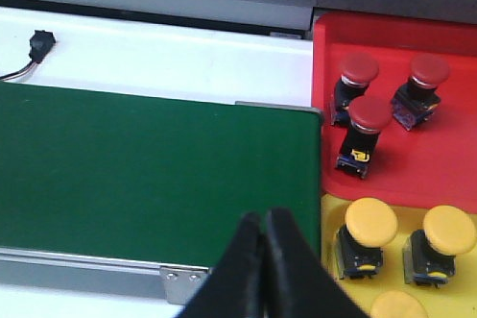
Question: distance from camera to the yellow button at (371,221)?
Answer: Close to 34.2 centimeters.

Question: distance from camera to the red button at (369,110)?
Answer: Close to 40.6 centimeters.

Question: Can the hand, opened 7 centimeters, get around the yellow button at (371,221)? True or false?
Answer: True

Question: How much jaw opening does the red button at (369,110) require?
Answer: About 3.6 centimeters, judging by the image.

Question: how far the yellow button at (371,221) from the red button at (369,110)
Answer: Just about 10.4 centimeters.

